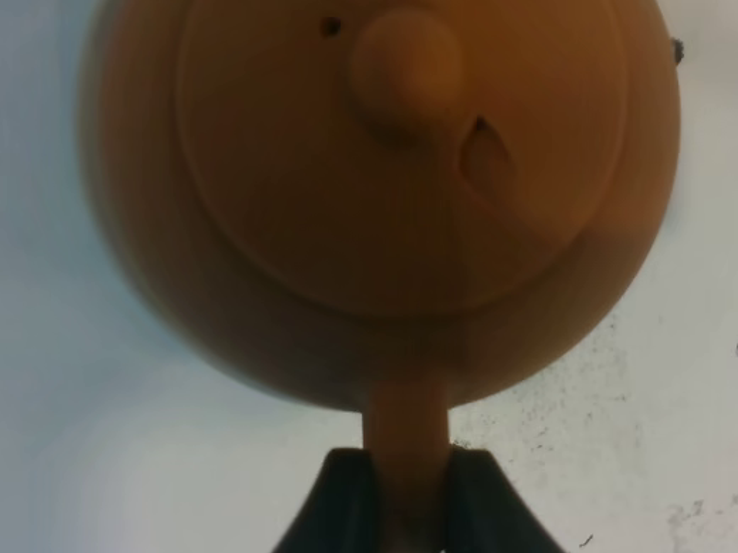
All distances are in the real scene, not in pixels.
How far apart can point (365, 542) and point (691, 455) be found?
0.12m

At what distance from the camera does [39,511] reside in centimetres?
18.3

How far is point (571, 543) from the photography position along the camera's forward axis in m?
0.19

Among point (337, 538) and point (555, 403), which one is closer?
point (337, 538)

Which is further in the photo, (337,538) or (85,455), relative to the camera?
(85,455)

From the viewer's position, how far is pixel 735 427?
188 mm

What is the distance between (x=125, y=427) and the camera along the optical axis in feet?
0.59

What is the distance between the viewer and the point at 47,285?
0.18 m

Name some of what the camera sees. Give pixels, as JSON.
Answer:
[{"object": "teapot", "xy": [386, 155]}]

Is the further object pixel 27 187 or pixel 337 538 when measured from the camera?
pixel 27 187

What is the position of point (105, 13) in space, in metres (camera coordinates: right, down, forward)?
(-0.050, -0.050, 0.166)

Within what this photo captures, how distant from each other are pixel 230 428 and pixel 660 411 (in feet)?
0.30

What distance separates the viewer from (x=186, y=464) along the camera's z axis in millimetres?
183

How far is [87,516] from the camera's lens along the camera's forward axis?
0.18 meters

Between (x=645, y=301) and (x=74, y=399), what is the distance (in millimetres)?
121

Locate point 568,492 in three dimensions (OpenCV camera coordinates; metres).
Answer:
(0.044, 0.047, 0.189)

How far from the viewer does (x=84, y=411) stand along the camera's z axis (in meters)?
0.18

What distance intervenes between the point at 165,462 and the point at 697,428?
115mm
